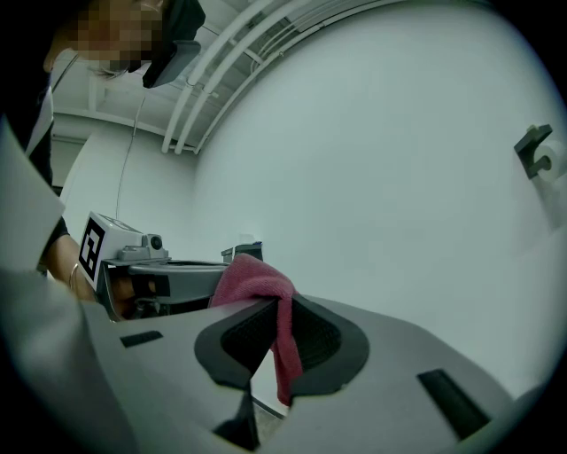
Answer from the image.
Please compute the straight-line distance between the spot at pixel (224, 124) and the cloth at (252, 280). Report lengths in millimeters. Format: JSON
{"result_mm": 1608}

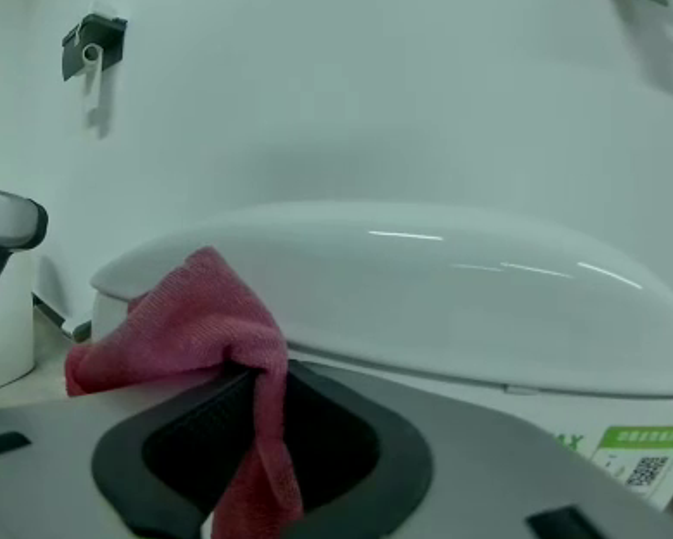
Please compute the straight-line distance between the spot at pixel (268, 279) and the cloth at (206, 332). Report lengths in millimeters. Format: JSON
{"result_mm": 34}

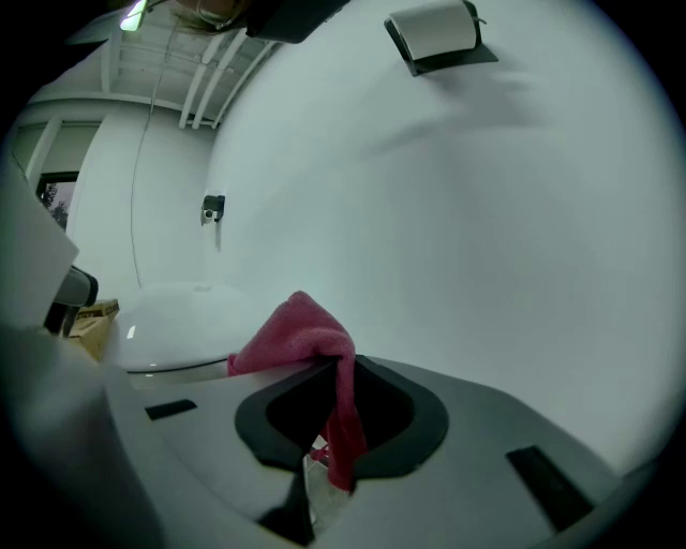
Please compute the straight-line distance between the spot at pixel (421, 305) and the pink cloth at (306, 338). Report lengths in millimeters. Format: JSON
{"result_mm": 164}

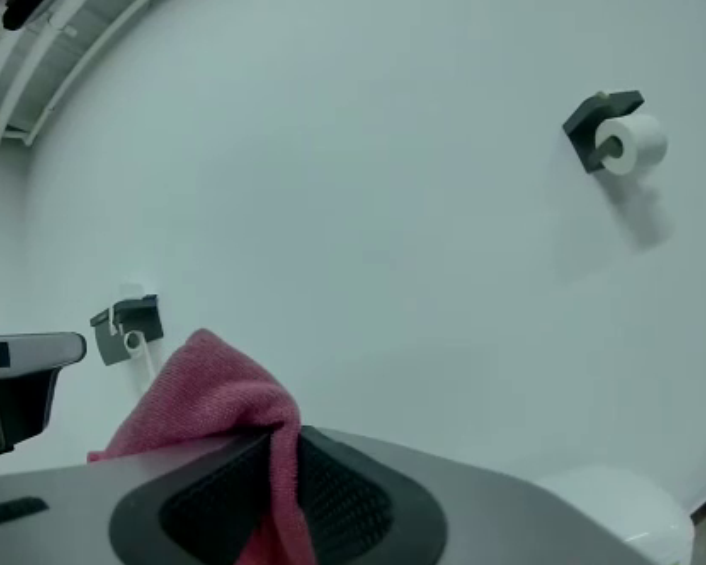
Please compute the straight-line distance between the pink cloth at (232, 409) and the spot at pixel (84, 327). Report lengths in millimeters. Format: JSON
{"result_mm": 982}

